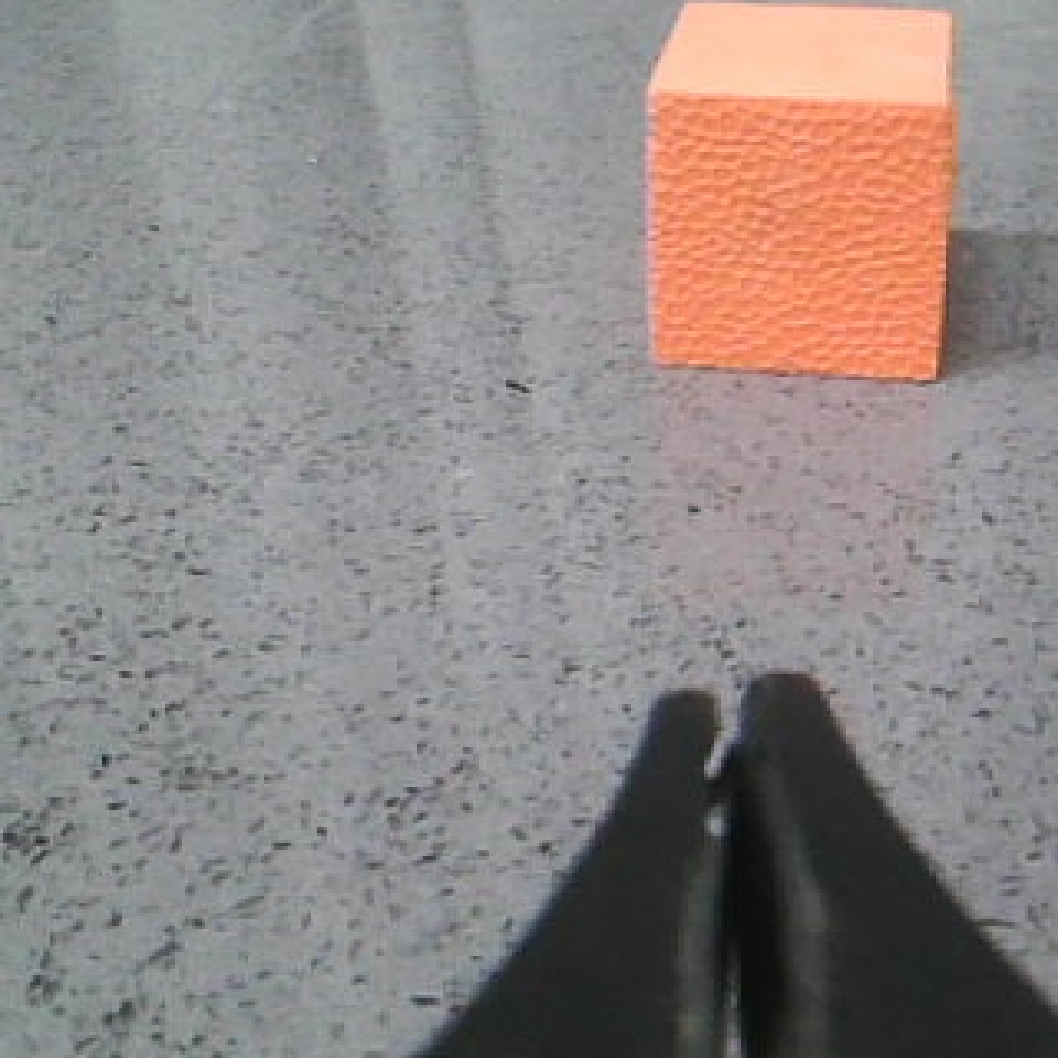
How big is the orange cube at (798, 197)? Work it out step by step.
Actual span: about 8.0 cm
Opposite edges: (792, 371), (806, 7)
Span in the image = sqrt((806 - 792)^2 + (371 - 7)^2) = 364 px
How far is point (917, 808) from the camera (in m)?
0.224
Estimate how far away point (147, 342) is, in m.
0.343
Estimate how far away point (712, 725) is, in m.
0.105
